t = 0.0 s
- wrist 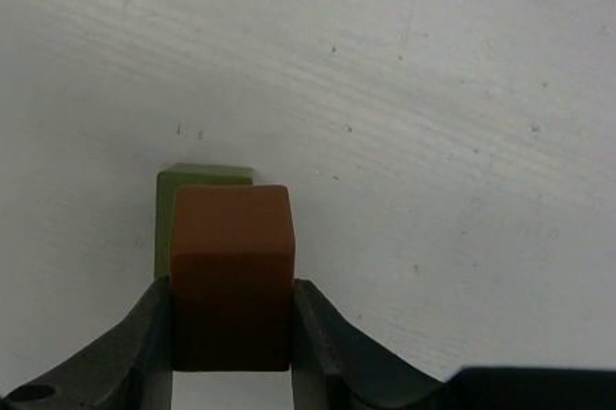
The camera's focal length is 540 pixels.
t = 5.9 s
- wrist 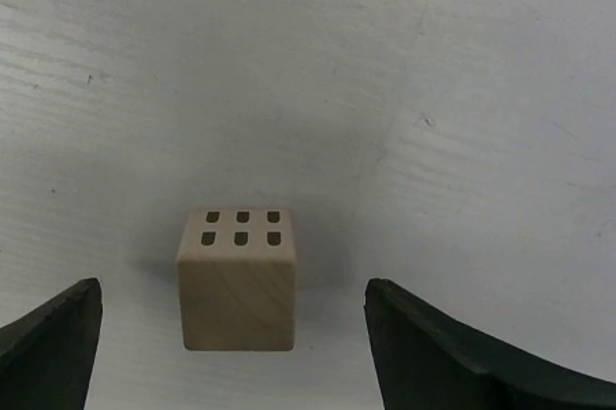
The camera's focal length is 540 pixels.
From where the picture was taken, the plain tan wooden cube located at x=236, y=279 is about five inches away.
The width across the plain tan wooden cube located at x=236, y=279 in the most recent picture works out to one inch.
